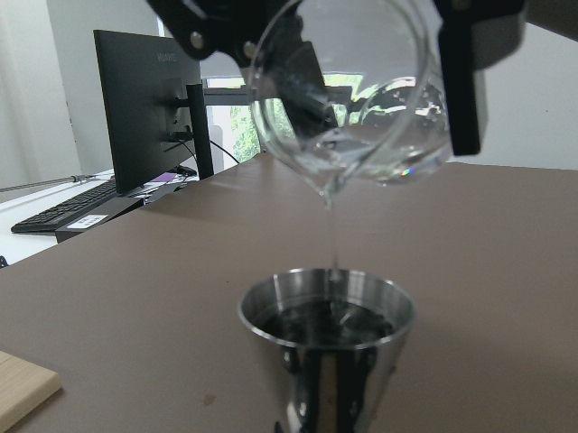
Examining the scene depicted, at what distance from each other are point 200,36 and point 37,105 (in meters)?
2.454

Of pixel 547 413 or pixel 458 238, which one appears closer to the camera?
pixel 547 413

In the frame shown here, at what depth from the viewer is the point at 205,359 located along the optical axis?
0.420 meters

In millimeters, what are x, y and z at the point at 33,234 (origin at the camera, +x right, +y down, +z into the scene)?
(-625, 38, 1026)

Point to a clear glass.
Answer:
(352, 98)

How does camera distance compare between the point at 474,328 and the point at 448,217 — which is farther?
the point at 448,217

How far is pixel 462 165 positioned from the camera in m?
1.117

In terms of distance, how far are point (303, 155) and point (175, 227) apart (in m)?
0.697

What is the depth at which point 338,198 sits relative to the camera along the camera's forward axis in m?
0.893

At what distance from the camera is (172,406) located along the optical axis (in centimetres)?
36.4

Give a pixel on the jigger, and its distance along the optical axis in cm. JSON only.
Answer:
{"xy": [324, 347], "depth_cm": 9.5}

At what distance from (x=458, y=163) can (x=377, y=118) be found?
1135 millimetres

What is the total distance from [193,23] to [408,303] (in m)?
0.105

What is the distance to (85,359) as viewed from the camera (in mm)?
427

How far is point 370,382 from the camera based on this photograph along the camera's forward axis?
0.336ft

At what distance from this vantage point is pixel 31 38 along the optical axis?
6.684ft

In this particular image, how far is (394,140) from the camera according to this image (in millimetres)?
103

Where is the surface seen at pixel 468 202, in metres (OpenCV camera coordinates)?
(0.355, -0.032, 0.834)

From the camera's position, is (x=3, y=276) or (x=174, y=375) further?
(x=3, y=276)
